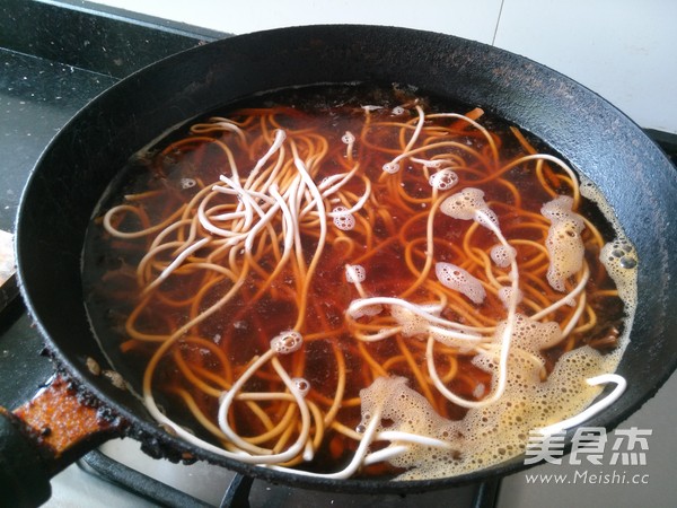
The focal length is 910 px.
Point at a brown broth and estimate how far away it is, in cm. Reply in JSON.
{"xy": [327, 286], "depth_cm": 42.6}
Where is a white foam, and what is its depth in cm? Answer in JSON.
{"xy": [563, 241], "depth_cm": 44.8}
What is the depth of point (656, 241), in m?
0.435
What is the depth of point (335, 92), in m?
0.517
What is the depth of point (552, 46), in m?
0.509
